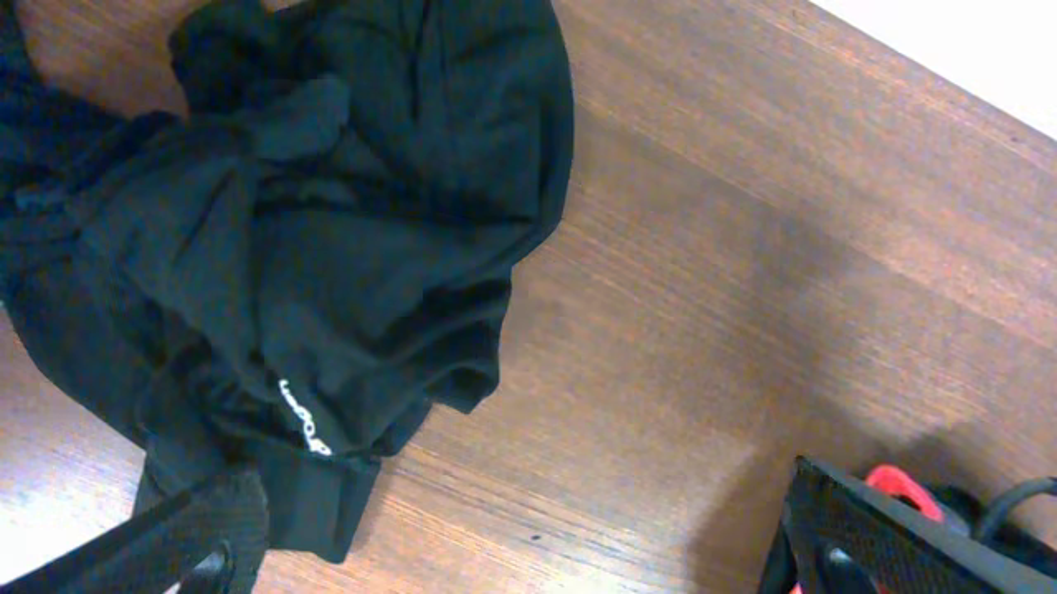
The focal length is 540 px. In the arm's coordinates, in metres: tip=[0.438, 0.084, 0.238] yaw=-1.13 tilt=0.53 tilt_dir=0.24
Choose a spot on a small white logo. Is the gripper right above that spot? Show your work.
Small white logo: pixel (304, 416)
Going straight down, the gripper lands at: (485, 384)
Offset right in the picture ≈ -0.091 m
Offset up in the picture ≈ -0.016 m
Picture right, in the arm's axes = (cos(yaw), sin(yaw)) = (cos(-1.13), sin(-1.13)) = (0.427, -0.904)
Picture up, in the arm's axes = (-sin(yaw), cos(yaw)) = (0.904, 0.427)
Move = offset right × picture right + offset up × picture up = -0.091 × (0.427, -0.904) + (-0.016) × (0.904, 0.427) = (-0.053, 0.075) m
New position = tip + move = (0.438, 0.084) + (-0.053, 0.075) = (0.385, 0.159) m
Distance to move = √((-0.053)² + 0.075²) = 0.092 m
Lined up (within 0.02 m)? 0.092 ≥ 0.02, so no
